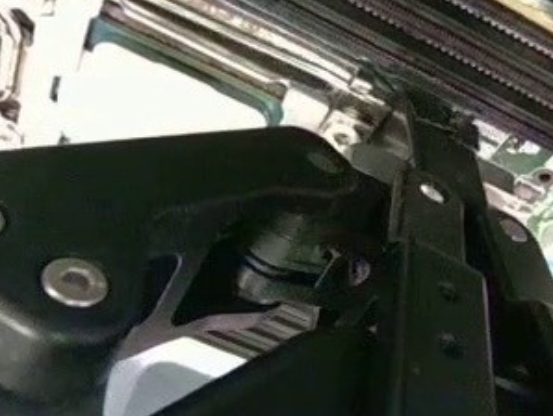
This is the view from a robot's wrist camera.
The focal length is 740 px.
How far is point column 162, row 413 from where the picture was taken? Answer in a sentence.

The range from the camera to point column 162, row 413 is 7.0 cm.

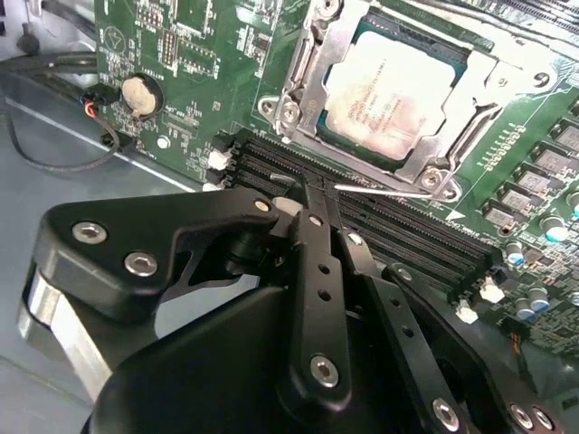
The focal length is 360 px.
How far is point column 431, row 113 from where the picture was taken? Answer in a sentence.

The range from the camera to point column 431, row 113 is 14.1 cm.

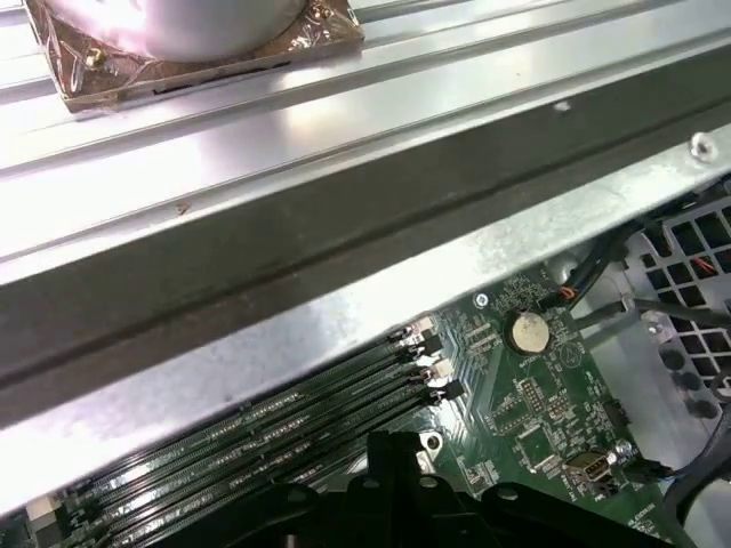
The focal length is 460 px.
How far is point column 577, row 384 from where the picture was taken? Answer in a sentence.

The range from the camera to point column 577, row 384 is 22.1 cm.

